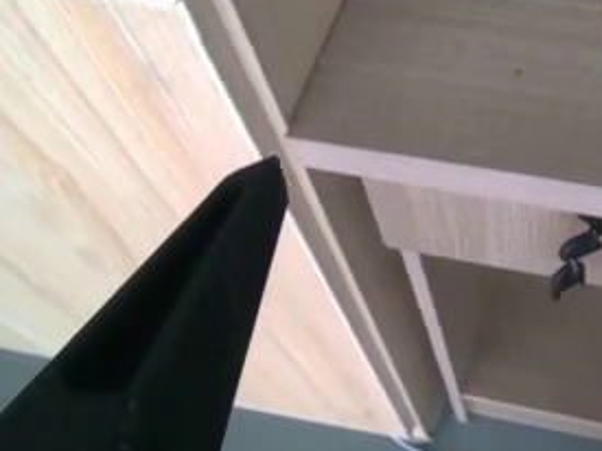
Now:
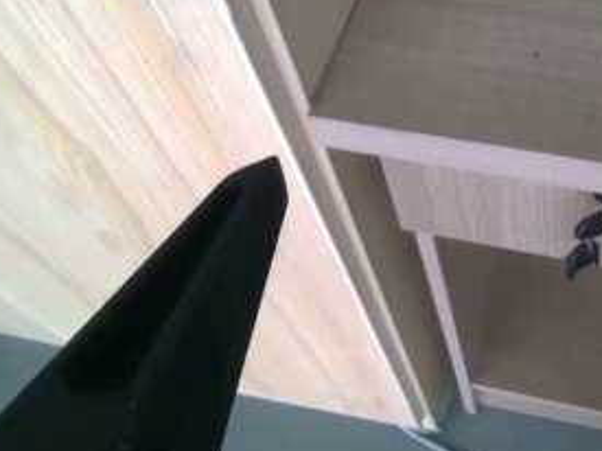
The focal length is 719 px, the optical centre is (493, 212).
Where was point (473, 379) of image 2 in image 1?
[464, 390]
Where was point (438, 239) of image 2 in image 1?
[424, 257]
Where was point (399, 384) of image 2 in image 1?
[387, 395]
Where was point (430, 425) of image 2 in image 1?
[421, 435]
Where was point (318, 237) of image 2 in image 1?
[299, 254]
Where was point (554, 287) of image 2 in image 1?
[541, 305]
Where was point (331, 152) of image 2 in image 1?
[311, 172]
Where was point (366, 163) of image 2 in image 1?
[347, 183]
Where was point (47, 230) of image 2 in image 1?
[26, 247]
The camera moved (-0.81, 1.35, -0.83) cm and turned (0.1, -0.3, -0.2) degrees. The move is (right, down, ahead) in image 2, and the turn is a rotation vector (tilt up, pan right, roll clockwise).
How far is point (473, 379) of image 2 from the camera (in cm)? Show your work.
In image 1: (464, 390)
Lens distortion: small
Without the rotation = (464, 390) rotated by (-0.1, 0.3, 0.2) degrees = (467, 391)
Parallax in y = 391 - 379 = 12 px
Pixels from centre = 391 - 212 = 179 px
Depth = (focal length · move down - pixels from centre · move ahead) / parallax = (719 · 1.35 - 179 · (-0.83)) / 12 = (970.65 - (-148.57)) / 12 = 1119.22 / 12 = 93.3 cm
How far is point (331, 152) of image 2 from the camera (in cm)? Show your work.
In image 1: (311, 172)
Lens distortion: small
Without the rotation = (311, 172) rotated by (-0.1, 0.3, 0.2) degrees = (315, 173)
Parallax in y = 173 - 152 = 21 px
Pixels from centre = 173 - 212 = -39 px
Depth = (focal length · move down - pixels from centre · move ahead) / parallax = (719 · 1.35 - (-39) · (-0.83)) / 21 = (970.65 - 32.37) / 21 = 938.28 / 21 = 44.7 cm
